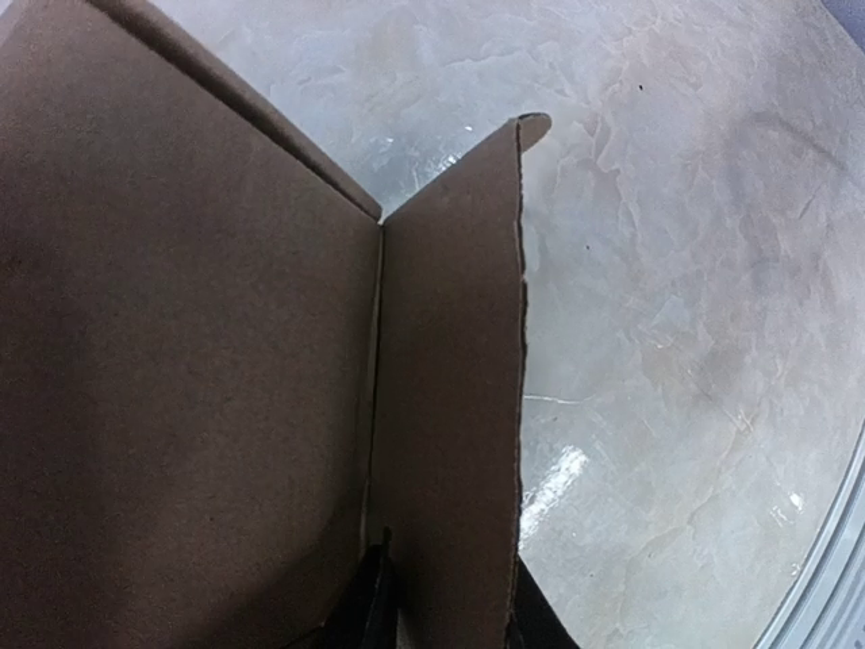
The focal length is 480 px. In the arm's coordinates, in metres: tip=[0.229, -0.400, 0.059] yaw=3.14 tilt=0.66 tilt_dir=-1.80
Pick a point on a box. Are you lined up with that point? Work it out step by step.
Box: at (257, 372)
Spot straight below the gripper: (440, 561)
Error right in the image ≈ -0.036 m
Error up in the image ≈ 0.041 m
Image right, in the arm's axes = (cos(yaw), sin(yaw)) = (cos(3.14), sin(3.14)) = (-1.000, 0.002)
Image up, in the arm's axes = (-sin(yaw), cos(yaw)) = (-0.002, -1.000)
Move = error right · image right + error up · image up = -0.036 · (-1.000, 0.002) + 0.041 · (-0.002, -1.000) = (0.036, -0.041) m
Target = tip + move = (0.229, -0.400) + (0.036, -0.041) = (0.265, -0.441) m
Distance to move = √(0.036² + (-0.041)²) = 0.055 m
Lined up (within 0.02 m)? 0.055 ≥ 0.02, so no
